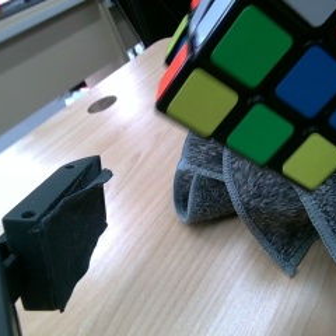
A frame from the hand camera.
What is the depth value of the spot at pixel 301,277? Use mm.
169
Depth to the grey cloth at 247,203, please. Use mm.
168
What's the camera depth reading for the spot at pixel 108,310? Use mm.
200
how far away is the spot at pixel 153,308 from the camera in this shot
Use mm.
189
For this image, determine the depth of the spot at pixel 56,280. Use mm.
91
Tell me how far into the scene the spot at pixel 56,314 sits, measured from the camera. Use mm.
212
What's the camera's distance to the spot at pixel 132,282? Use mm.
210
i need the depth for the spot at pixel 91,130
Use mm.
418
